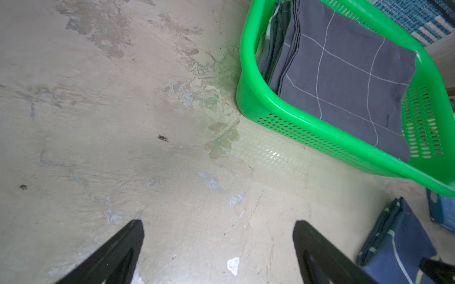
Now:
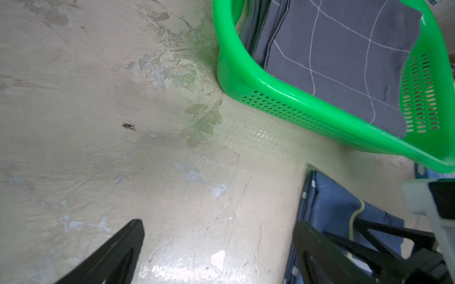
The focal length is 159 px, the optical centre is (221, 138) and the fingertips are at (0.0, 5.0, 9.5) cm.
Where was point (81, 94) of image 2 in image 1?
[128, 110]
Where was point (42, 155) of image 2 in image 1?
[96, 157]
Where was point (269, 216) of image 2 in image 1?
[281, 229]
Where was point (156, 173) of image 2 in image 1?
[182, 179]
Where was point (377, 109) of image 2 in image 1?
[380, 134]
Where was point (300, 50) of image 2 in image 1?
[308, 81]
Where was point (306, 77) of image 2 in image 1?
[314, 104]
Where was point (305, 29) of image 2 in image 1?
[312, 65]
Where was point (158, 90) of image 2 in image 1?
[187, 110]
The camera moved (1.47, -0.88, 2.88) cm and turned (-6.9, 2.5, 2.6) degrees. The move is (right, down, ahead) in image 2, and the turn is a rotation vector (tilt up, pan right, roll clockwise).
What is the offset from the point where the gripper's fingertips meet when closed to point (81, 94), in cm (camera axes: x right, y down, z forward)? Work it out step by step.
In image 1: (128, 110)
Lens distortion: small
Without the rotation = (128, 110) rotated by (6.9, -2.5, -2.6) degrees = (114, 93)
Disparity in x = 114 − 81 = 33 px
Pixels from centre = 114 − 221 = -107 px
Depth = (focal length × move right − pixels from centre × move ahead) ÷ disparity = (159 × 1.47 − (-107) × 2.88) ÷ 33 = (233.73 − (-308.16)) ÷ 33 = 541.89 ÷ 33 = 16.4 cm
Right of the camera ≈ -14.4 cm
Down from the camera ≈ -4.2 cm
Offset = (right, down, depth) − fingertips = (-14.4, -4.2, 16.4) − (0.0, 5.0, 9.5) = (-14.4, -9.2, 6.9) cm
Between the fingers? no
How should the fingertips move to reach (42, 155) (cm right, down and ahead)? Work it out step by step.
In image 1: (96, 157)
Lens distortion: small
Without the rotation = (96, 157) rotated by (6.9, -2.5, -2.6) degrees = (86, 144)
Disparity in x = 86 − 42 = 44 px
Pixels from centre = 86 − 221 = -135 px
Depth = (focal length × move right − pixels from centre × move ahead) ÷ disparity = (159 × 1.47 − (-135) × 2.88) ÷ 44 = (233.73 − (-388.8)) ÷ 44 = 622.53 ÷ 44 = 14.1 cm
Right of the camera = (x − centre x) × depth ÷ focal length = (42 − 221) × 14.1 ÷ 159 = -15.9 cm
Down from the camera = (y − centre y) × depth ÷ focal length = (155 − 138) × 14.1 ÷ 159 = 1.5 cm
Offset = (right, down, depth) − fingertips = (-15.9, 1.5, 14.1) − (0.0, 5.0, 9.5) = (-15.9, -3.5, 4.6) cm
Between the fingers? no
